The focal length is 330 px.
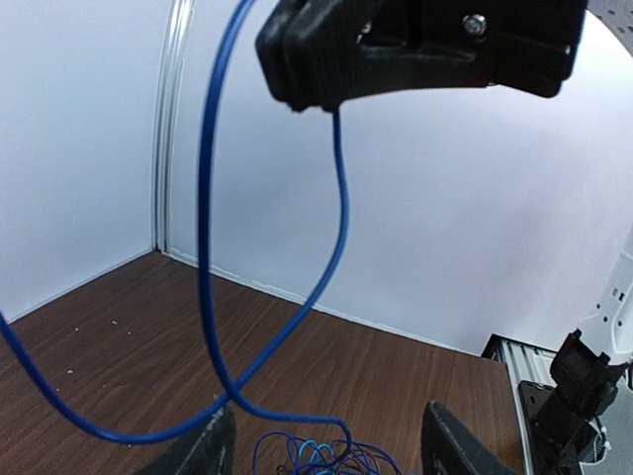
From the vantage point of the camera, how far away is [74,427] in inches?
9.52

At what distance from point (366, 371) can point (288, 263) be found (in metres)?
0.26

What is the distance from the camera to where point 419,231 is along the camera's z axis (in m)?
0.52

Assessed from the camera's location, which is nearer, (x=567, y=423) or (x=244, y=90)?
(x=567, y=423)

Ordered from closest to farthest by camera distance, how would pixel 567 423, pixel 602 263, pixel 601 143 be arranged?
1. pixel 567 423
2. pixel 601 143
3. pixel 602 263

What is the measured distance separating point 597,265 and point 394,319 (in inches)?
15.12

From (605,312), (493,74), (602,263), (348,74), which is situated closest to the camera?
(348,74)

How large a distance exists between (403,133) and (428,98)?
0.223ft

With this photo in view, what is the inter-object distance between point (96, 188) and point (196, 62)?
0.30 m

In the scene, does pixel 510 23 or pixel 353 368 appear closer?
pixel 510 23

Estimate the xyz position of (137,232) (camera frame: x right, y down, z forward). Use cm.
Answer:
(-38.9, -3.3, 62.0)

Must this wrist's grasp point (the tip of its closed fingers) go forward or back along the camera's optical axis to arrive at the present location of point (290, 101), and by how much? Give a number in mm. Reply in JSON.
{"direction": "back", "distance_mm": 37}

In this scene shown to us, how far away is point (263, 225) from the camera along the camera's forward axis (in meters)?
0.60

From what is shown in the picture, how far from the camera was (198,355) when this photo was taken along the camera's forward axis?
0.40 metres

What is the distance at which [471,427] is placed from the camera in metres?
0.34

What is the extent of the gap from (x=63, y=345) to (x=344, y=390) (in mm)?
376

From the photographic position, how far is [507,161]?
444 millimetres

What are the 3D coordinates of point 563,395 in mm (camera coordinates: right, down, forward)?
(285, 176, 301)

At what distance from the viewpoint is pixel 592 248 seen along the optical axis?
0.44 meters

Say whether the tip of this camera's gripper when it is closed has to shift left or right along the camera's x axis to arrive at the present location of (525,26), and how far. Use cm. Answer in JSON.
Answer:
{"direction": "right", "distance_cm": 6.1}

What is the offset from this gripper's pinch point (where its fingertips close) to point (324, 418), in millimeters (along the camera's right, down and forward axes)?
(-1, 136, 244)

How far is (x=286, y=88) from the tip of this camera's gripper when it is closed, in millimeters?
90

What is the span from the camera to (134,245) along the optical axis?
2.024 feet

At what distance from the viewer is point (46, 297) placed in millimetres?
425

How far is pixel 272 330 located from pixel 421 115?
1.286 feet

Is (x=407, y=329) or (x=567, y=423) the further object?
(x=407, y=329)

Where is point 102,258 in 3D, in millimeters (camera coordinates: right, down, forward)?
(-425, 21, 540)
